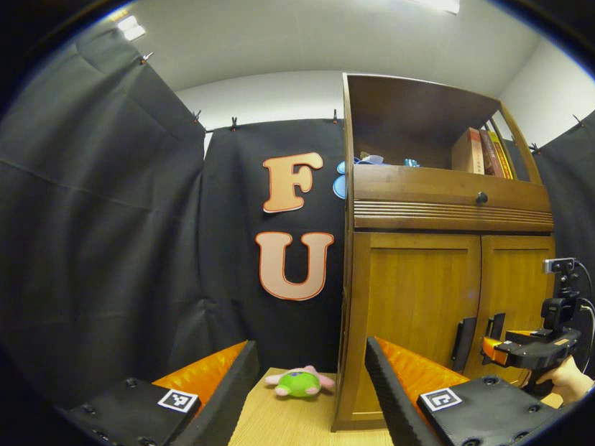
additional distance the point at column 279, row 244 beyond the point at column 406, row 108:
0.28 m
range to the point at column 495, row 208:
0.39 m
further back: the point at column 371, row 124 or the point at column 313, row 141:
the point at column 313, row 141
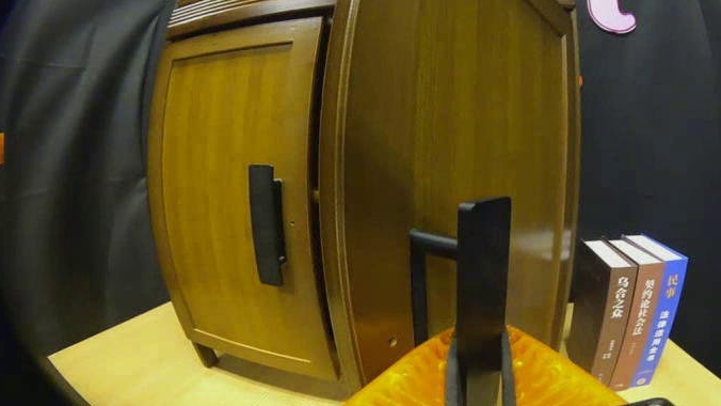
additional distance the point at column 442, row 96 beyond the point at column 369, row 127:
0.03 m
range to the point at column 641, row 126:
0.67 m
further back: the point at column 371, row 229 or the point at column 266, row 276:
the point at column 266, row 276
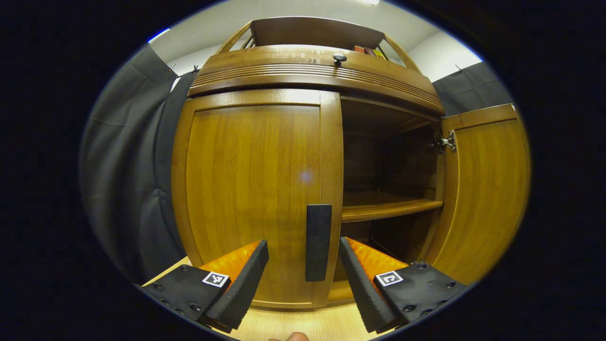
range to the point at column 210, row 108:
0.20 m
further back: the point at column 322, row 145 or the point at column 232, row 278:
the point at column 322, row 145
